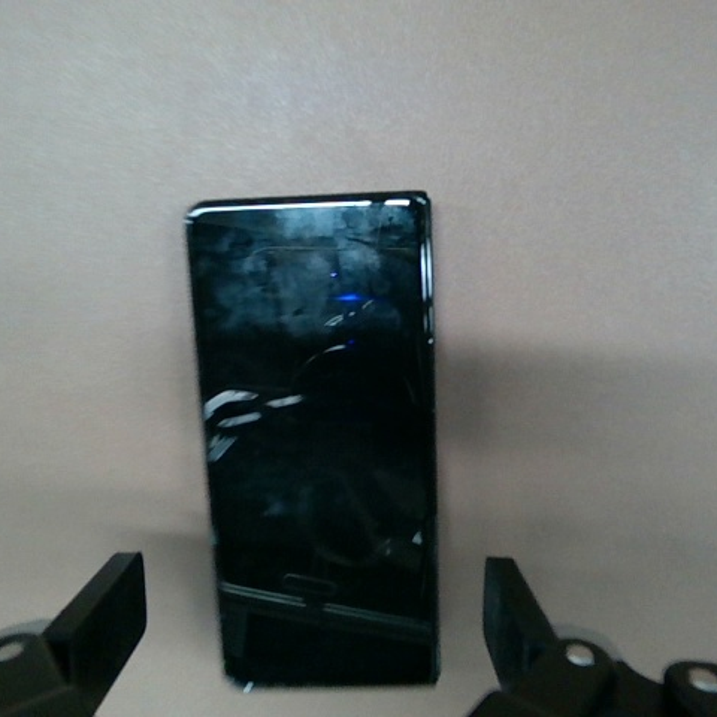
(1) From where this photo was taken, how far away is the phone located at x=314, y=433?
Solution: Approximately 17.3 cm.
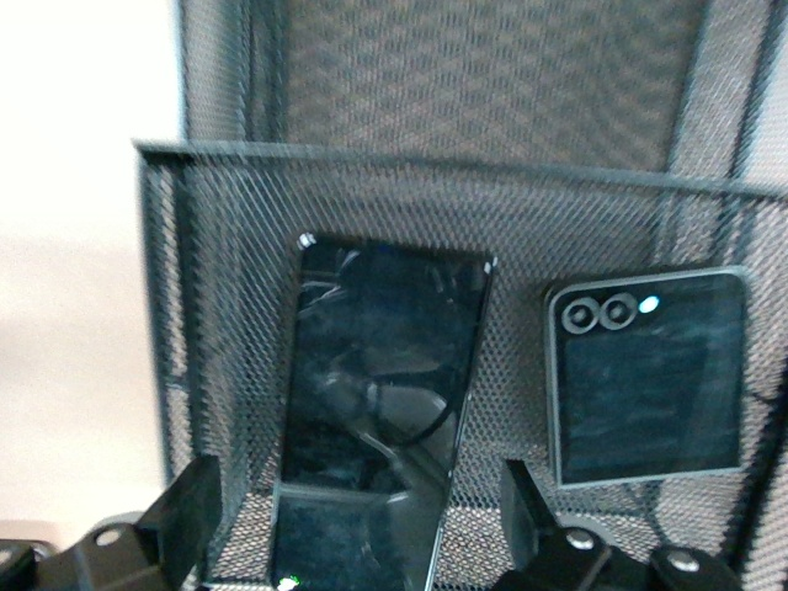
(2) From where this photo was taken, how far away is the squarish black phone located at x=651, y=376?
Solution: Approximately 17.6 cm.
